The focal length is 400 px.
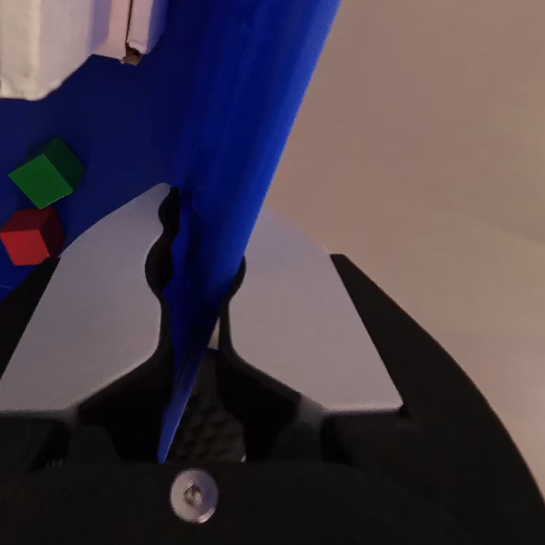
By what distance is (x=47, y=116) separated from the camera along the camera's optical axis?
148mm

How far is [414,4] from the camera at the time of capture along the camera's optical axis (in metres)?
0.147

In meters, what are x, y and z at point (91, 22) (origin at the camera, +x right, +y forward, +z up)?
(-0.038, 0.074, 0.053)

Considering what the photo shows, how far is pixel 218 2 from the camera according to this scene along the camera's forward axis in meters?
0.122

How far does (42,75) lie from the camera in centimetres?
5.3

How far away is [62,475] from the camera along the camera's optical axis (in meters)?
0.053

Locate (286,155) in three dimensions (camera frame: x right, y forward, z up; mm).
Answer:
(5, 181, 54)

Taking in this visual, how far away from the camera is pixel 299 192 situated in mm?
195

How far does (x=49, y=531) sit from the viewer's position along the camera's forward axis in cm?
4.8

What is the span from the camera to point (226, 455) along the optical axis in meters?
0.310

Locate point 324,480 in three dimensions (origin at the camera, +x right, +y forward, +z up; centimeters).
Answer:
(0.5, 5.8, -2.6)

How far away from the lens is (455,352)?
28.4cm
